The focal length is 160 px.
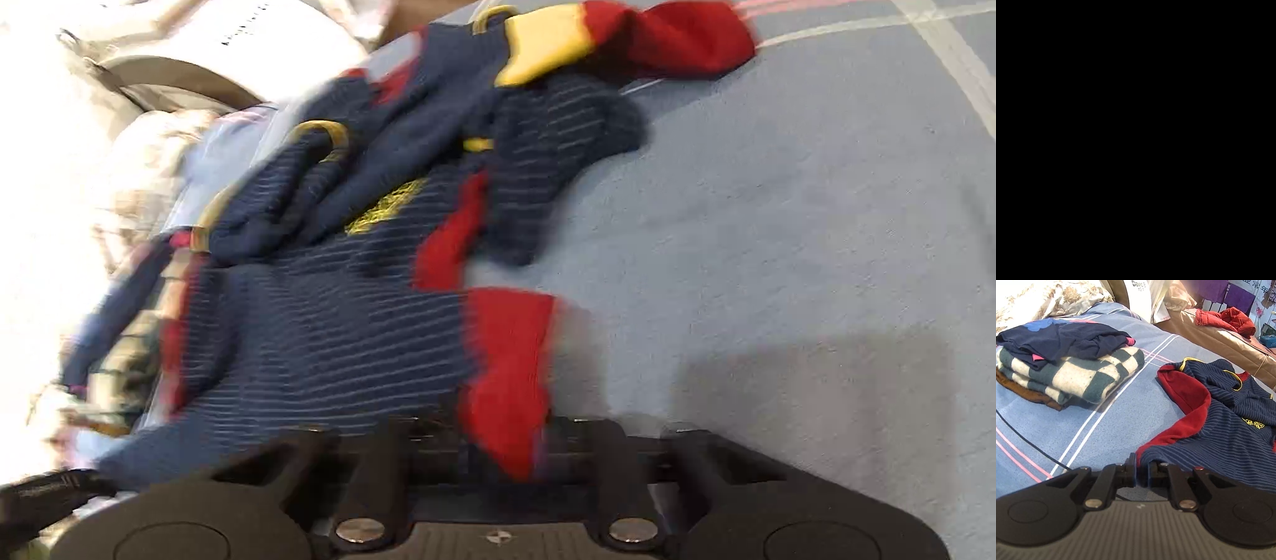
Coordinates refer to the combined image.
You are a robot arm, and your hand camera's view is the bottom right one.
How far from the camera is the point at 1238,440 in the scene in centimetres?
22.4

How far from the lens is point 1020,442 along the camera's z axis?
0.603 feet

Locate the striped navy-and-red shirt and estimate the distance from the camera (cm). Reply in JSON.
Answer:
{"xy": [1224, 418], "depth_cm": 24.2}

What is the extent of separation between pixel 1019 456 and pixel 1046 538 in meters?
0.186

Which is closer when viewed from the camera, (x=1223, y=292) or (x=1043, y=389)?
(x=1043, y=389)

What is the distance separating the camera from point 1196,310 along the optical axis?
980 millimetres

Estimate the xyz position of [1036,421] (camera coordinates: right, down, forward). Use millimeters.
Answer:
(-153, 2, 211)

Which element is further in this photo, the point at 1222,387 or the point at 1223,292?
the point at 1223,292

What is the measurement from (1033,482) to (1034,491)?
131mm

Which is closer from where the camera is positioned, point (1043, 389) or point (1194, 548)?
point (1194, 548)

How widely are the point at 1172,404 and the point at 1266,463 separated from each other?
208mm

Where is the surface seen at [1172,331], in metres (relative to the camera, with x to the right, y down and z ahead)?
(0.273, -0.661, 1.047)

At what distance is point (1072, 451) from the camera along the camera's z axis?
0.195 metres

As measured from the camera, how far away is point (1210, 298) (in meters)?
1.336

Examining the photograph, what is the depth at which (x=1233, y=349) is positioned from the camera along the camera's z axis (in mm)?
891

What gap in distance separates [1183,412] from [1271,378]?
1.121 metres

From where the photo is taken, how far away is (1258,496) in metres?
0.052

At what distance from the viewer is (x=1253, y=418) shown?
270mm
